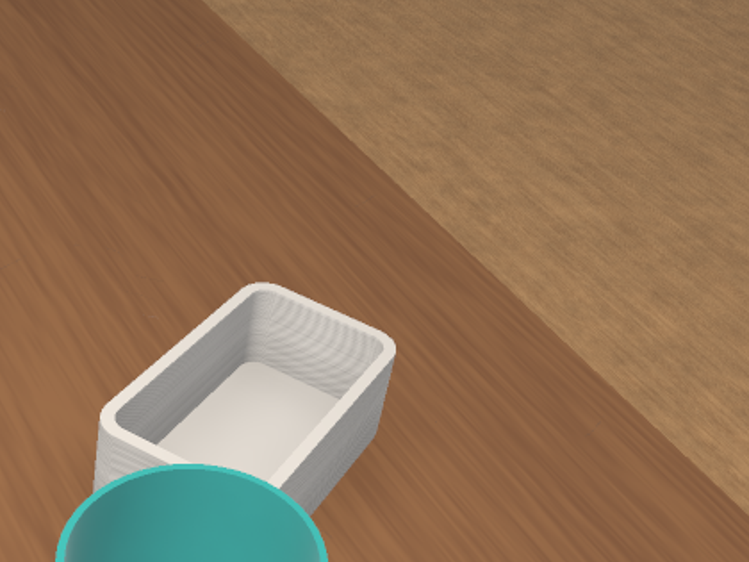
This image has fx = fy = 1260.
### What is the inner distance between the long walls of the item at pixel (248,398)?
0.085 m

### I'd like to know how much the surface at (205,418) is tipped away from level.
0°

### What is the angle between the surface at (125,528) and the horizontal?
88°

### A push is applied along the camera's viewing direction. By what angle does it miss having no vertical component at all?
34°

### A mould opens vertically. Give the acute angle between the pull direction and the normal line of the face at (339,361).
90°

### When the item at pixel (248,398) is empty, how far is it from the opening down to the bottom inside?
0.054 m

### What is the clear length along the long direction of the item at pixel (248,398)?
0.148 m

